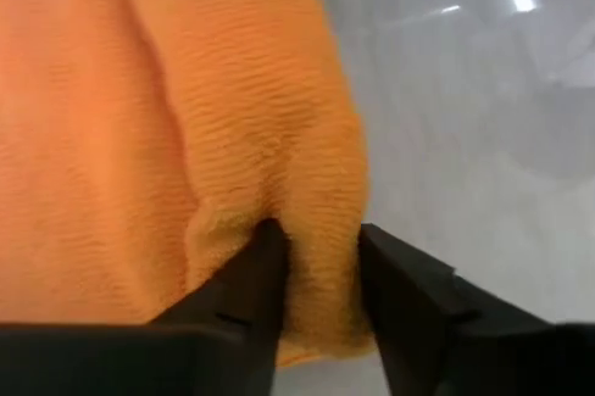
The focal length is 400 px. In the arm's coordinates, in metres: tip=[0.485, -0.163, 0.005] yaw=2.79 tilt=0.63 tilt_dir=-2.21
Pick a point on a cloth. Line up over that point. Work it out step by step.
Cloth: at (127, 120)
Going straight down, the gripper lands at: (322, 249)
Error right in the image ≈ -0.054 m
Error up in the image ≈ 0.034 m
Image right, in the arm's axes = (cos(yaw), sin(yaw)) = (cos(2.79), sin(2.79)) = (-0.939, 0.344)
Image up, in the arm's axes = (-sin(yaw), cos(yaw)) = (-0.344, -0.939)
Move = error right × image right + error up × image up = -0.054 × (-0.939, 0.344) + 0.034 × (-0.344, -0.939) = (0.039, -0.051) m
New position = tip + move = (0.485, -0.163) + (0.039, -0.051) = (0.524, -0.214) m
Length of the move = √(0.039² + (-0.051)²) = 0.064 m
Lined up before moving (within 0.02 m)? 0.064 ≥ 0.02, so no
